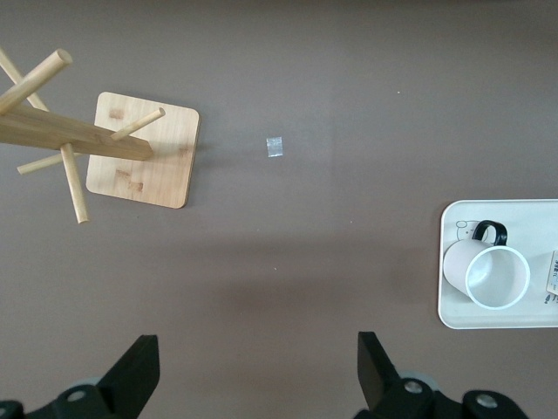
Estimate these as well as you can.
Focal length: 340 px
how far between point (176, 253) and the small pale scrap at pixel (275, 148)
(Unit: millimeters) Straight-line distance, point (176, 253) to the small pale scrap at pixel (275, 148): 237 millimeters.
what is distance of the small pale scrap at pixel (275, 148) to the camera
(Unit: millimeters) Seen from the camera, the small pale scrap at pixel (275, 148) lies at a depth of 546 millimeters.
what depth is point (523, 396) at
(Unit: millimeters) In camera coordinates, point (523, 396) has a depth of 594 millimeters.
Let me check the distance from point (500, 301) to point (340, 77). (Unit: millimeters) The Euclidean distance from point (500, 301) to point (340, 77) measures 438 millimeters.
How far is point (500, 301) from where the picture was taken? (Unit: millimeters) The camera is separated from point (500, 301) by 533 millimeters.
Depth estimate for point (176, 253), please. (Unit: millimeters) The camera depth at point (176, 253) is 561 millimeters.
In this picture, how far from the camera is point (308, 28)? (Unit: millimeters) The camera sees point (308, 28) at a depth of 528 millimeters.
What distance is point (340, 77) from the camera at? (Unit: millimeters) Point (340, 77) sits 536 millimeters from the camera.
